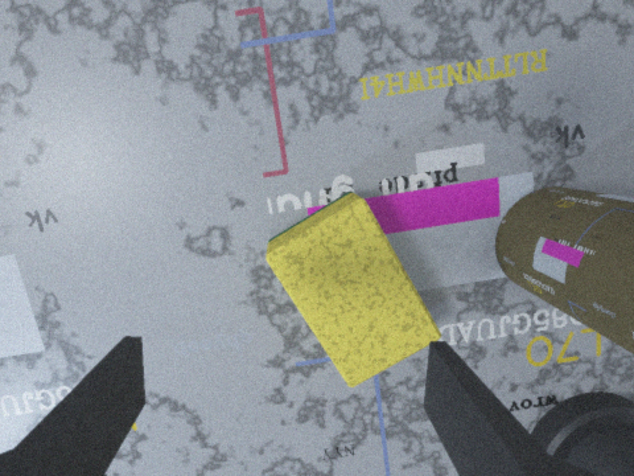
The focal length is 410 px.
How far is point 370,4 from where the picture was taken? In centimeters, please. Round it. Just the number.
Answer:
23
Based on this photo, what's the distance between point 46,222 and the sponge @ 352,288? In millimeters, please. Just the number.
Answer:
184
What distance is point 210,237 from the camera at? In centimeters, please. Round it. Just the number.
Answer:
25
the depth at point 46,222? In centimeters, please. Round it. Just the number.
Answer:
24
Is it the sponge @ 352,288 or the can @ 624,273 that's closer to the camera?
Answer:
can
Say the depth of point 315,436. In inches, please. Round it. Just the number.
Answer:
11
